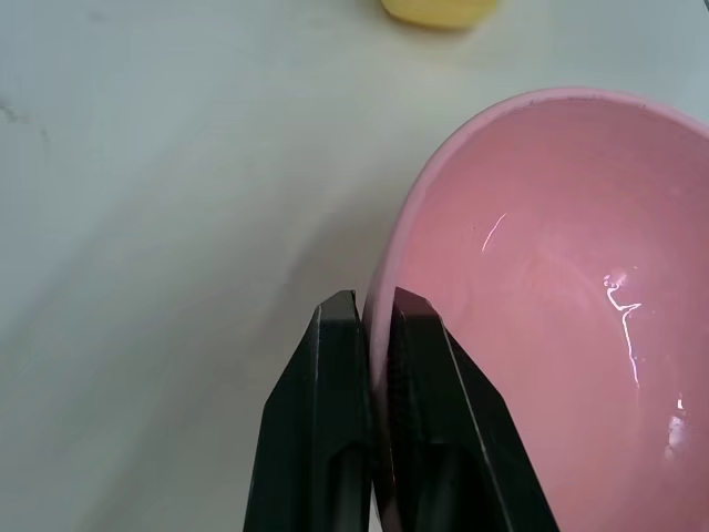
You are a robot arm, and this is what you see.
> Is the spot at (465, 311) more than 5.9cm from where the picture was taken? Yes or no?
yes
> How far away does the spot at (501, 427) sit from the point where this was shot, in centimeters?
Its depth is about 6.1cm.
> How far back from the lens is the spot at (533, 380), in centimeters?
That's 13.3cm.
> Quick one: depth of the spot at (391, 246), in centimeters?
Estimated at 7.6cm.
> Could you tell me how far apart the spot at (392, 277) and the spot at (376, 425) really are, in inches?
roughly 0.9in
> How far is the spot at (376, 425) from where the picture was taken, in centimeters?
I'd say 6.8cm.
